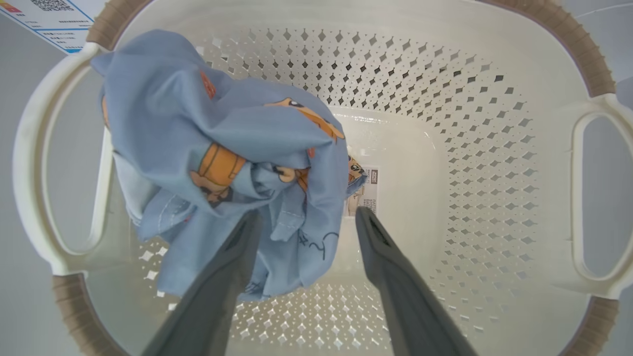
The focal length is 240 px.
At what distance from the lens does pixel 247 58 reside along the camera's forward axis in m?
0.180

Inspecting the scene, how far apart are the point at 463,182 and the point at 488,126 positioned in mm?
57

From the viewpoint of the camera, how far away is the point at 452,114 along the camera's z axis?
0.731 ft

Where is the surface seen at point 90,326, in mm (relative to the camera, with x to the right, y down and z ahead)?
(-107, 72, 111)

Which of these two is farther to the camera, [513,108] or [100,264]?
[513,108]

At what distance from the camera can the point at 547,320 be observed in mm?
137

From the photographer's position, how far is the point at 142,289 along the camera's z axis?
0.137 m

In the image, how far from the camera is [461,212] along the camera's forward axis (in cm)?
23.0

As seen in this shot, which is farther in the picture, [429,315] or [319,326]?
[319,326]

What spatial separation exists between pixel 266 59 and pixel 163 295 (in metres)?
0.175

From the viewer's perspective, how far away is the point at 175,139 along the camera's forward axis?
0.096 metres

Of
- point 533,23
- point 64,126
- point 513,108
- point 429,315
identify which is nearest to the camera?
point 429,315

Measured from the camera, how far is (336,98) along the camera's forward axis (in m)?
0.241

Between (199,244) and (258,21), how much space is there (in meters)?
0.136

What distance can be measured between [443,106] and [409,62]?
0.205 ft

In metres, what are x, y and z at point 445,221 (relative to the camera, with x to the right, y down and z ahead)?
(0.130, 0.048, 0.243)

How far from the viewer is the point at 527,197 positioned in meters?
0.170

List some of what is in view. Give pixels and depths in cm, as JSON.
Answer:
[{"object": "light blue cartoon-print clothes", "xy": [222, 148], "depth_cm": 9.8}, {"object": "cream perforated basket", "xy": [494, 148], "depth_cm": 19.6}]
